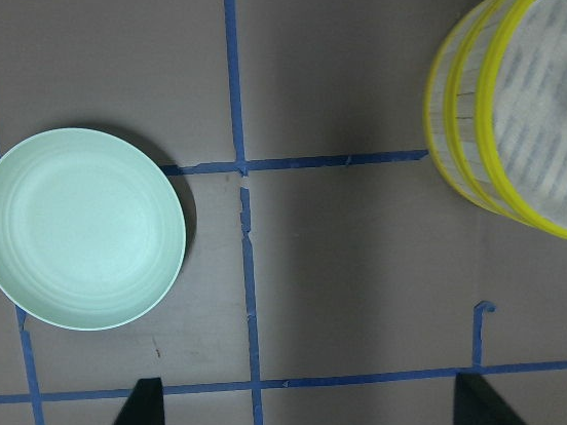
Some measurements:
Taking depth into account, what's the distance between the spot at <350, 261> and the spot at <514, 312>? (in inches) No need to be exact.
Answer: 7 inches
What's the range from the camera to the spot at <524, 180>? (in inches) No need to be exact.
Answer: 16 inches
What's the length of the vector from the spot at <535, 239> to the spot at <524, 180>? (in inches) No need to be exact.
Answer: 5 inches
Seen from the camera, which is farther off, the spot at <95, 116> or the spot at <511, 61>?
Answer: the spot at <95, 116>
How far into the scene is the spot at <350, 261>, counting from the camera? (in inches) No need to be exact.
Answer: 20 inches
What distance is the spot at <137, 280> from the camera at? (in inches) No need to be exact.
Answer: 19 inches
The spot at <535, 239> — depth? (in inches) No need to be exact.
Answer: 20 inches
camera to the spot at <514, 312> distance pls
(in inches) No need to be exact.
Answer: 20 inches
